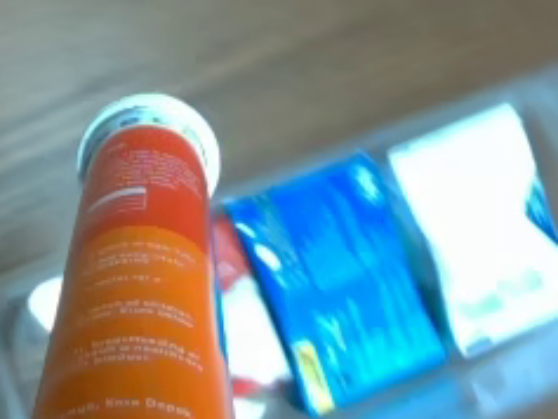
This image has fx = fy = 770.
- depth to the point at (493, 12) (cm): 49.1
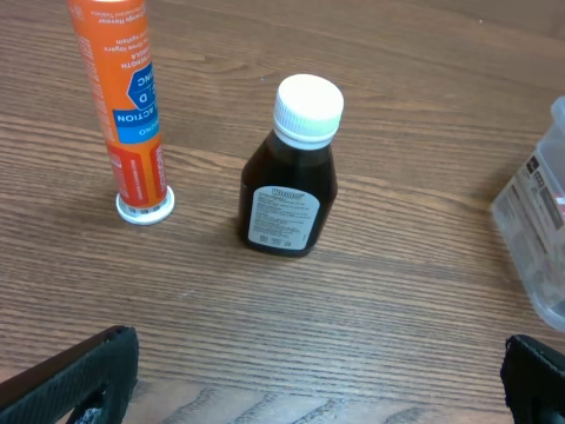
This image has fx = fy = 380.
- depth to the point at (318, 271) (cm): 24.1
